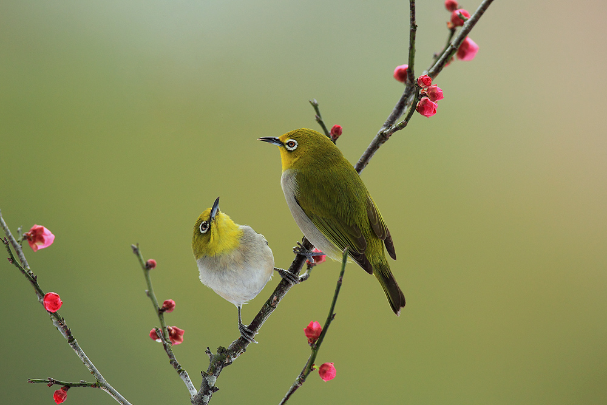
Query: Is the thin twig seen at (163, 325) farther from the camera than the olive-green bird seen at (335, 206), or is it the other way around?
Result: the olive-green bird
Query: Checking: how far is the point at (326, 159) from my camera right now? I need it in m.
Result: about 0.308 metres
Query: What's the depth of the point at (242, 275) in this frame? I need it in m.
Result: about 0.268 metres
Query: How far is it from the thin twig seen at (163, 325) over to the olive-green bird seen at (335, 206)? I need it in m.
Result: about 0.105 metres
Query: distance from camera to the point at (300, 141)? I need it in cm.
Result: about 29.9 centimetres
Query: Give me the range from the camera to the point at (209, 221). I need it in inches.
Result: about 10.6 inches
